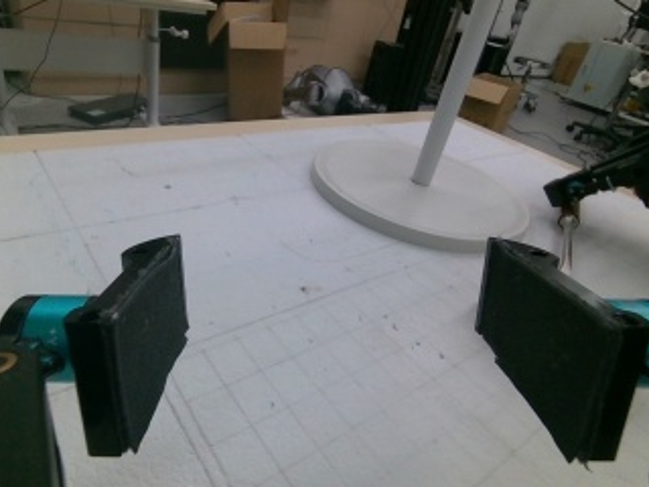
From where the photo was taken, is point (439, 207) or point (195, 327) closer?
point (195, 327)

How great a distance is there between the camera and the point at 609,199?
0.540m

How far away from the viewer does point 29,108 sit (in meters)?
2.049

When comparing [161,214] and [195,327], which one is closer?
[195,327]

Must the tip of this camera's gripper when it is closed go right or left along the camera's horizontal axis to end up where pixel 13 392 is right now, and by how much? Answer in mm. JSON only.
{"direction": "left", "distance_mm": 40}

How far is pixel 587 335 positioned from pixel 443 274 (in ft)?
0.843

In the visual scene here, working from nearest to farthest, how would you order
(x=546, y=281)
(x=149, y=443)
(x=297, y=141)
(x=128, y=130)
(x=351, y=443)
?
1. (x=546, y=281)
2. (x=149, y=443)
3. (x=351, y=443)
4. (x=128, y=130)
5. (x=297, y=141)

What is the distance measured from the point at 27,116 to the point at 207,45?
106.6cm

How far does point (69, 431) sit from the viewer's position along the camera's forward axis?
0.170m

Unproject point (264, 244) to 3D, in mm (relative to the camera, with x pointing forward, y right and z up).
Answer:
(312, -43, -1)

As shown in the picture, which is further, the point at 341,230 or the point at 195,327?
the point at 341,230

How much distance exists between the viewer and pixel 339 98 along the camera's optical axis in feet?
8.679

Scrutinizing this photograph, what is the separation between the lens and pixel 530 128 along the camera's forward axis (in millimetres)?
3627

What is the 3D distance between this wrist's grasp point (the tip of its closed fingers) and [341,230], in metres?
0.237

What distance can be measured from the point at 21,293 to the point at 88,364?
20.4 cm

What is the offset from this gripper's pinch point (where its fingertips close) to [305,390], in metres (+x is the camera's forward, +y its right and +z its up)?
(0.100, -0.010, -0.064)

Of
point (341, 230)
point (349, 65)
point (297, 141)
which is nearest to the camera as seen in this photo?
point (341, 230)

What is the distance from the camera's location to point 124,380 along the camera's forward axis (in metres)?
0.068

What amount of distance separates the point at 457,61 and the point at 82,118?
2139 millimetres

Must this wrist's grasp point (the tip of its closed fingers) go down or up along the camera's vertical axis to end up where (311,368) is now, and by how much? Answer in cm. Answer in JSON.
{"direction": "down", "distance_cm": 5.7}

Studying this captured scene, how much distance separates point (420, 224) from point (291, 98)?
256.0 centimetres

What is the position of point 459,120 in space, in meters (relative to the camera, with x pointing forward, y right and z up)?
(0.717, 0.212, 0.195)

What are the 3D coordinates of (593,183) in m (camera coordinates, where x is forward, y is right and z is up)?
(0.418, 0.243, 0.054)

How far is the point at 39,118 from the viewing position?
6.461 ft

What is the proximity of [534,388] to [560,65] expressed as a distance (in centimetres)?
532.9

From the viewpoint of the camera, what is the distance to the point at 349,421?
0.672ft

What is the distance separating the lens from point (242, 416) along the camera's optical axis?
19.4cm
